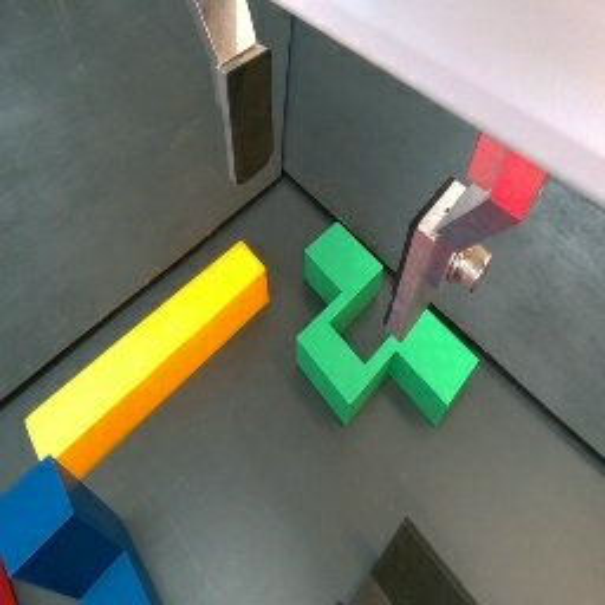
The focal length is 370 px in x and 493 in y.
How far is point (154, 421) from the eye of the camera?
0.303 m

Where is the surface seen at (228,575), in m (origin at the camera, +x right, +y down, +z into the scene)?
(-0.046, 0.140, 0.253)

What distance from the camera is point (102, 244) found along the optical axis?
0.336 m

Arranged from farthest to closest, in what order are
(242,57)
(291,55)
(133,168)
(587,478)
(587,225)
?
(291,55)
(133,168)
(587,478)
(587,225)
(242,57)

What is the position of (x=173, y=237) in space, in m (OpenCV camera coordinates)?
(-0.122, -0.051, 0.370)

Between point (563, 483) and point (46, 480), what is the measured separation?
347 millimetres

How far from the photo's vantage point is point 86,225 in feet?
1.071

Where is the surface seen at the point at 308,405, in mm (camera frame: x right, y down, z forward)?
(11, 63, 311)

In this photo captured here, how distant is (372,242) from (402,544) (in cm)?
22.0

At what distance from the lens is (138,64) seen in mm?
322

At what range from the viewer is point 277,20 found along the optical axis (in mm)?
368

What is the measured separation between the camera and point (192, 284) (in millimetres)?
321

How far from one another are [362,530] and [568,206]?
22.1cm

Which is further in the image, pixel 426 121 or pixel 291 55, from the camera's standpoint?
pixel 291 55

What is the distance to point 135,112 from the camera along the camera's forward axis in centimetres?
33.0

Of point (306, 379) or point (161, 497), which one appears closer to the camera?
point (161, 497)

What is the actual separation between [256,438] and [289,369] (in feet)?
0.177

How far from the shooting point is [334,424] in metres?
0.303

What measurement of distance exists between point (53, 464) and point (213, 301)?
0.499 feet

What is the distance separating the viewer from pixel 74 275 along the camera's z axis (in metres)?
0.325

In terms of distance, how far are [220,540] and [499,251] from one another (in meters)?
0.277

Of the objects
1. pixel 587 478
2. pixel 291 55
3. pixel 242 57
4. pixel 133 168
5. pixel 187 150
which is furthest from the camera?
pixel 291 55

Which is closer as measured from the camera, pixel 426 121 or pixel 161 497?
pixel 161 497
